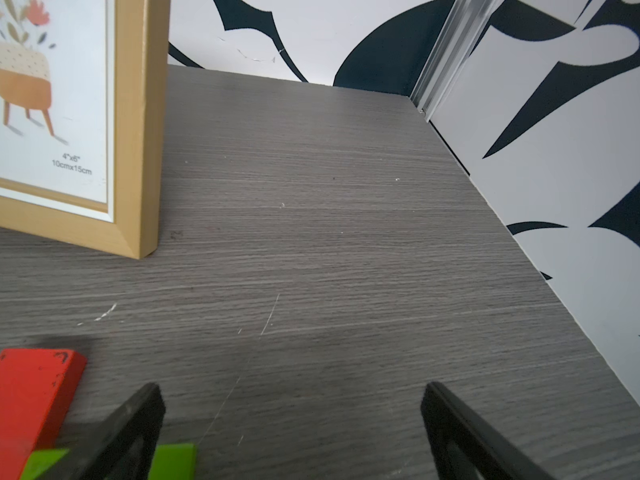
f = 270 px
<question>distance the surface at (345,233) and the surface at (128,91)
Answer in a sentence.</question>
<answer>Between the surface at (345,233) and the surface at (128,91), the distance is 16.7 centimeters.</answer>
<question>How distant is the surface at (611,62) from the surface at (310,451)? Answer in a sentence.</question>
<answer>From the surface at (310,451) to the surface at (611,62) it is 36.4 centimeters.</answer>
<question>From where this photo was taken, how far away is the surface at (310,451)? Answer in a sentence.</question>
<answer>The distance from the camera to the surface at (310,451) is 13.0 centimeters.</answer>
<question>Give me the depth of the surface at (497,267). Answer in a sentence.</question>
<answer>Seen from the camera, the surface at (497,267) lies at a depth of 25.4 centimeters.</answer>
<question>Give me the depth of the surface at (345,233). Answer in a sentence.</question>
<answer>The camera depth at the surface at (345,233) is 22.8 centimeters.</answer>
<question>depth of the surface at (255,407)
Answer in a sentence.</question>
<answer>In camera coordinates, the surface at (255,407) has a depth of 13.5 centimeters.</answer>
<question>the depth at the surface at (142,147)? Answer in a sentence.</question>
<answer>The estimated depth of the surface at (142,147) from the camera is 13.5 centimeters.</answer>
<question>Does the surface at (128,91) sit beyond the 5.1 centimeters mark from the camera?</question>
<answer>yep</answer>
